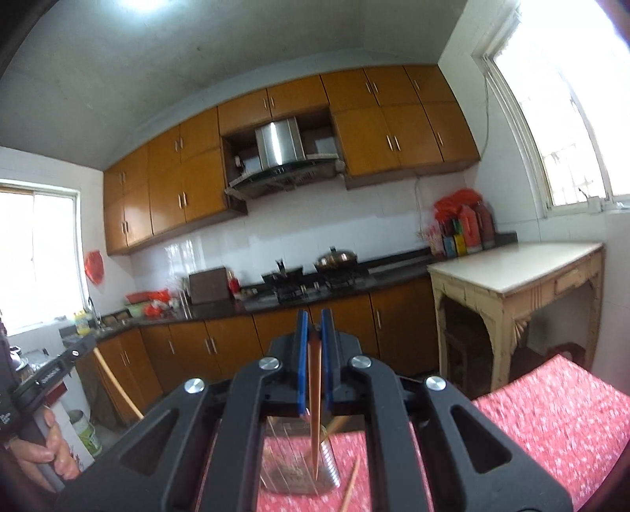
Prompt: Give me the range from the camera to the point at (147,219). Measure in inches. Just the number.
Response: 67.5

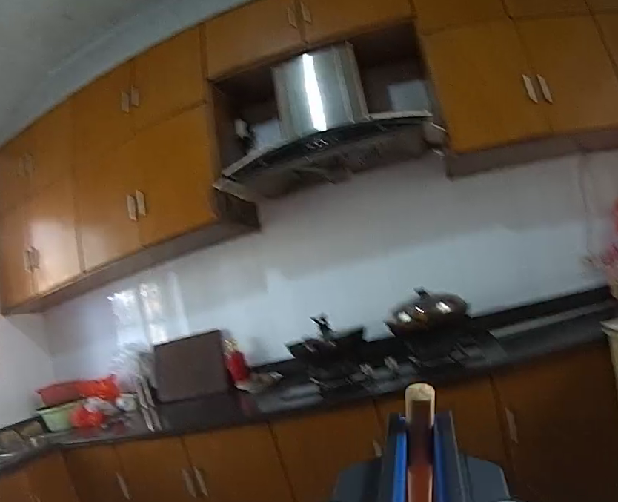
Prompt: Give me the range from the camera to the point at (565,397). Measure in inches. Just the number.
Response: 45.5

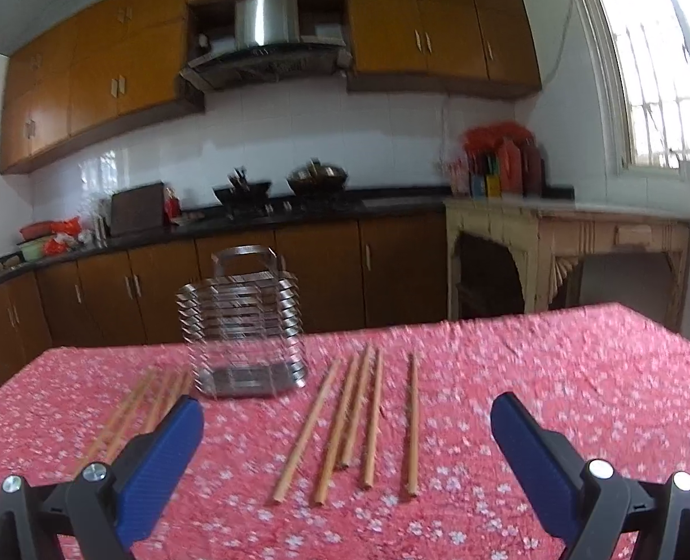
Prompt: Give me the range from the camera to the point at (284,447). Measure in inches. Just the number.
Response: 11.2

